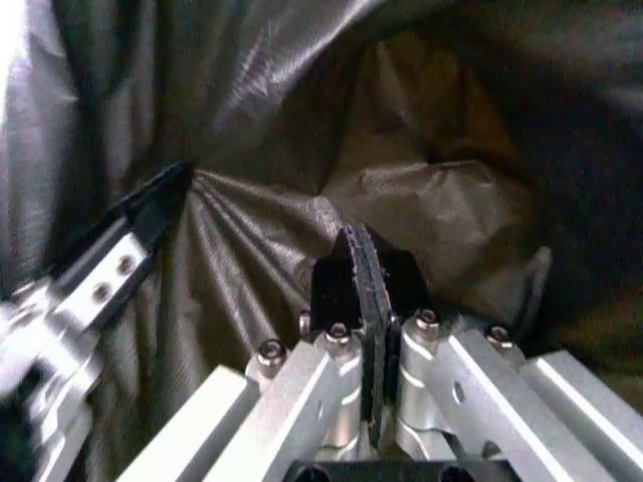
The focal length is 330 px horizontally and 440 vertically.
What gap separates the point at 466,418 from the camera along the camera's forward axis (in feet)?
0.24

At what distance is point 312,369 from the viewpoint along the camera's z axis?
0.07 meters

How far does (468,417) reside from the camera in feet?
0.24

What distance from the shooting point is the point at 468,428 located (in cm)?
7.3
